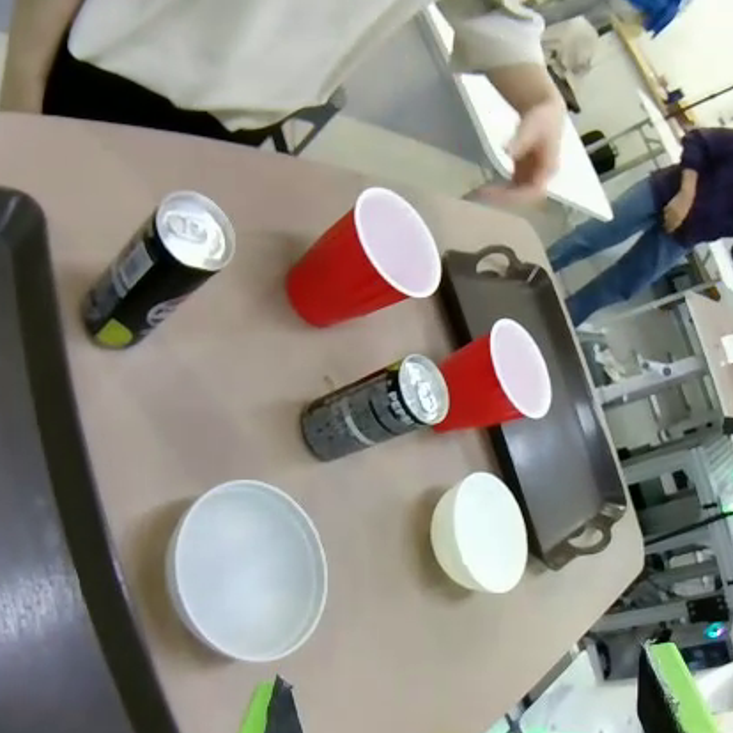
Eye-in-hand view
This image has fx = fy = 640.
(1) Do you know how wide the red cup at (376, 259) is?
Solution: 8.4 cm or so.
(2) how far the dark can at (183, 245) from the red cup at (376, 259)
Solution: That's roughly 22.8 cm.
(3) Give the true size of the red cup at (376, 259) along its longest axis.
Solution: It's 13.5 cm long.
